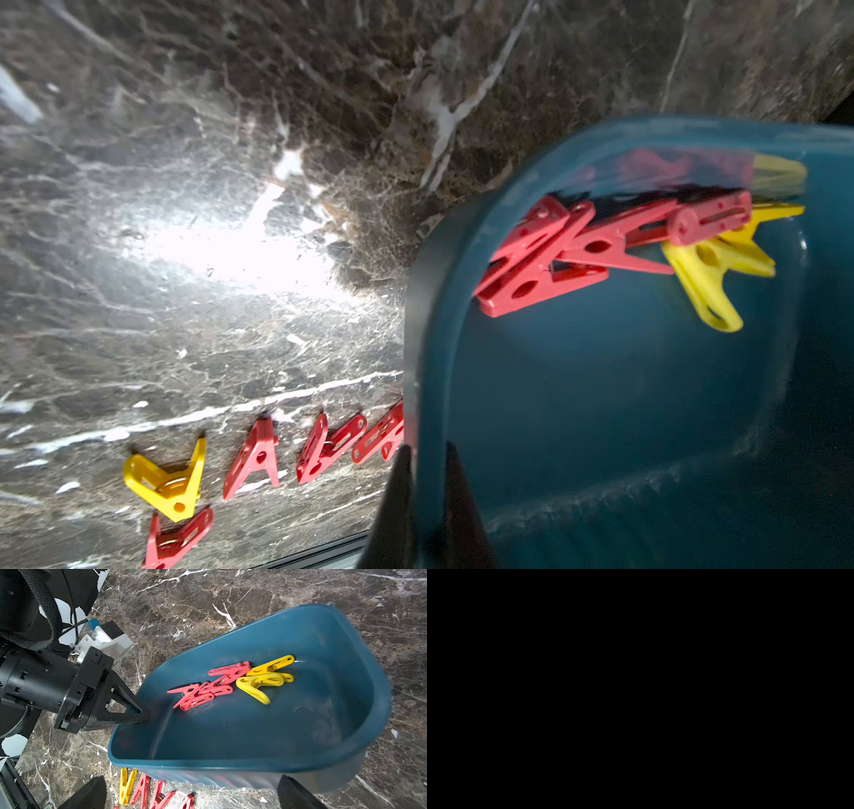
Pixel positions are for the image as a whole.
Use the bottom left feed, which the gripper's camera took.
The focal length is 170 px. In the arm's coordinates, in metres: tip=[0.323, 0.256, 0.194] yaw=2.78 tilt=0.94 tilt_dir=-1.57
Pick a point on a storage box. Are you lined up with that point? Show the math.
Storage box: at (333, 639)
Spot straight below the gripper: (247, 772)
Error right in the image ≈ 0.103 m
Error up in the image ≈ 0.104 m
Image right, in the arm's axes = (cos(yaw), sin(yaw)) = (cos(2.78), sin(2.78)) = (-0.935, 0.354)
Image up, in the arm's axes = (-sin(yaw), cos(yaw)) = (-0.354, -0.935)
Move = error right × image right + error up × image up = 0.103 × (-0.935, 0.354) + 0.104 × (-0.354, -0.935) = (-0.133, -0.061) m
New position = tip + move = (0.323, 0.256) + (-0.133, -0.061) = (0.190, 0.195) m
Distance to move = √((-0.133)² + (-0.061)²) = 0.146 m
Lined up (within 0.02 m)? 0.146 ≥ 0.02, so no
